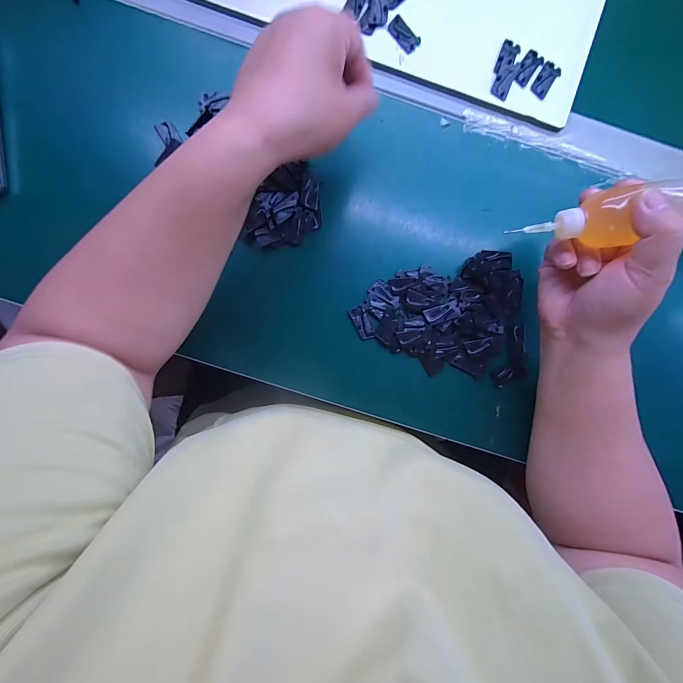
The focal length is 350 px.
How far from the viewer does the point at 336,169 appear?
333 mm

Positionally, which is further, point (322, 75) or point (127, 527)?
point (322, 75)

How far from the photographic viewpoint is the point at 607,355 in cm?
26.0

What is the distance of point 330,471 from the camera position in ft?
0.71

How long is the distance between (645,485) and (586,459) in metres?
0.05

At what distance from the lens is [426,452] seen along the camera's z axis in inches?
10.65

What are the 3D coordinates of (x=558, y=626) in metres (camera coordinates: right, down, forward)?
(0.117, 0.154, 0.187)

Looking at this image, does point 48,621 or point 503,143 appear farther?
point 503,143

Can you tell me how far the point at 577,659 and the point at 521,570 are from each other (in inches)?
1.65

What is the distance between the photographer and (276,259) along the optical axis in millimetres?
338

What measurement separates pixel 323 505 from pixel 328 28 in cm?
27.8

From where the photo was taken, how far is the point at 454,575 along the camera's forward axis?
19.9 centimetres

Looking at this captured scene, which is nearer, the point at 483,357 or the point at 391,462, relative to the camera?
the point at 391,462

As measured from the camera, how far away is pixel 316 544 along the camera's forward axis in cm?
17.2

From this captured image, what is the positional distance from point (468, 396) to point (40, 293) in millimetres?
350

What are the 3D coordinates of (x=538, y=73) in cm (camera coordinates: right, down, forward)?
(18.8, -25.5, 33.0)

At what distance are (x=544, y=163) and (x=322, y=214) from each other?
223 millimetres

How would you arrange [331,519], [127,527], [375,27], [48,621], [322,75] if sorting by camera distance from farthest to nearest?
[375,27] > [322,75] > [331,519] > [127,527] > [48,621]

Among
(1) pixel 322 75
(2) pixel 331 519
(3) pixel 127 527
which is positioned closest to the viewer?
(3) pixel 127 527

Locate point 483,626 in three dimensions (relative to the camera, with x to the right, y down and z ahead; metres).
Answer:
(0.075, 0.150, 0.183)

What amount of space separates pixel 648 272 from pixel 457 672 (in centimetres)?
25.1

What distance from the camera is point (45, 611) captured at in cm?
10.4

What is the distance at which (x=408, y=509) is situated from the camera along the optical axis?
21.7 cm
